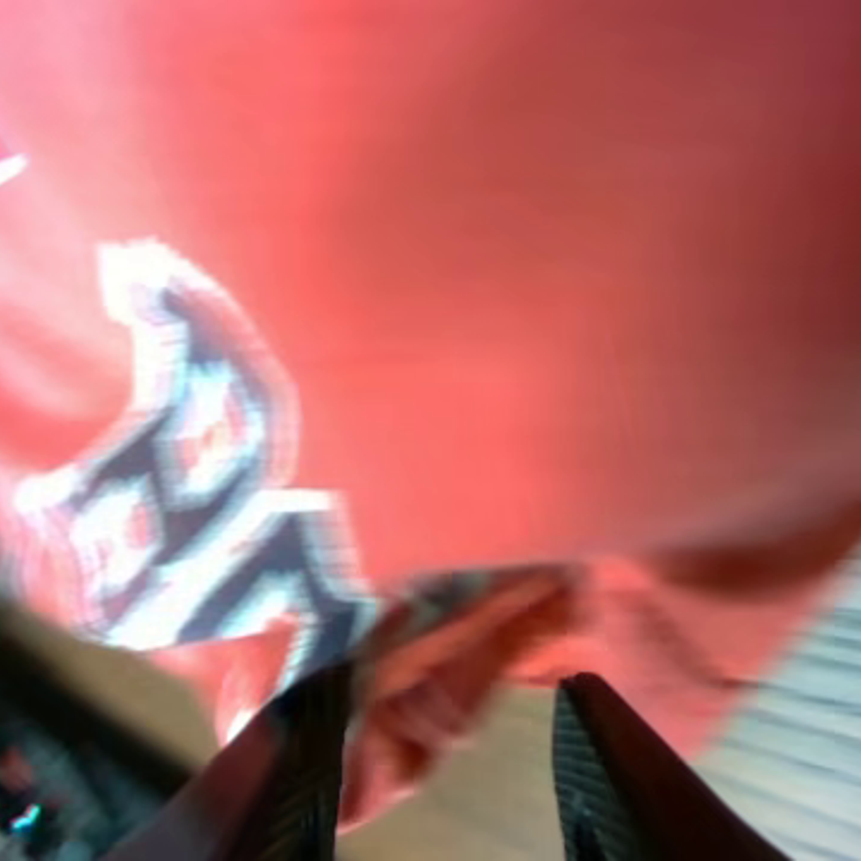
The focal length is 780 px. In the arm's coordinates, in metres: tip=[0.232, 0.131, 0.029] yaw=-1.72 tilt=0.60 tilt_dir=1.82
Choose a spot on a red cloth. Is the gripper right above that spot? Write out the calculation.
Red cloth: pixel (852, 194)
Spot straight below the gripper: (585, 515)
Offset right in the image ~ 0.023 m
Offset up in the image ~ 0.057 m
Image right, in the arm's axes = (cos(yaw), sin(yaw)) = (cos(-1.72), sin(-1.72)) = (-0.149, -0.989)
Image up, in the arm's axes = (-sin(yaw), cos(yaw)) = (0.989, -0.149)
Move = offset right * image right + offset up * image up = 0.023 * (-0.149, -0.989) + 0.057 * (0.989, -0.149) = (0.053, -0.031) m
New position = tip + move = (0.232, 0.131) + (0.053, -0.031) = (0.285, 0.100) m
Length of the move = sqrt(0.053**2 + (-0.031)**2) = 0.061 m
Lined up (within 0.02 m)? 0.061 >= 0.02, so no
